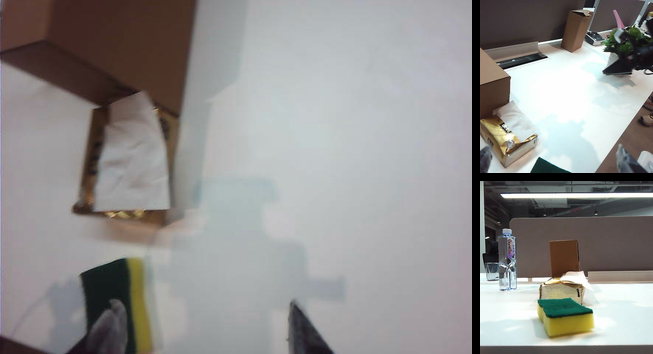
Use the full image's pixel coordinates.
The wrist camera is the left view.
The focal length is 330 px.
Of the point at (105, 31) and the sponge at (108, 283), nearest the camera position is the point at (105, 31).
In camera coordinates, the point at (124, 271) has a depth of 15 inches.
Measured from the camera, the point at (136, 291) is 15 inches away.
How much farther the point at (136, 315) is than the point at (416, 138) from the camera: 3 inches.
The camera is separated from the point at (138, 333) by 14 inches.
Straight-line distance, the point at (170, 260) to the sponge at (108, 283): 3 inches.
